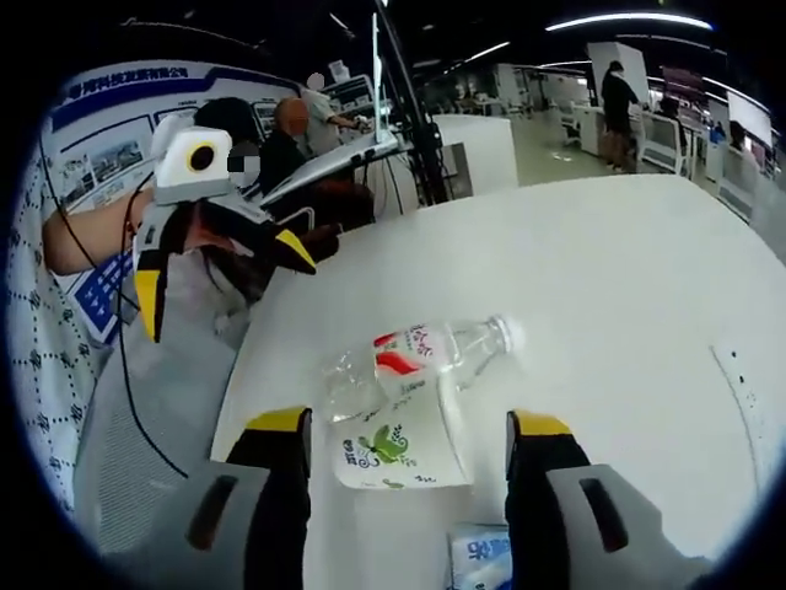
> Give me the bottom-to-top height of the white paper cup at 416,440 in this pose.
The white paper cup at 416,440 rises 2.7 in from the table.
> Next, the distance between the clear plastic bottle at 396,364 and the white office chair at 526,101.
From the clear plastic bottle at 396,364 to the white office chair at 526,101 it is 235.4 in.
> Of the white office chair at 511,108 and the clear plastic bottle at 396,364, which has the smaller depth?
In this photo, of the white office chair at 511,108 and the clear plastic bottle at 396,364, the one closer to the camera is the clear plastic bottle.
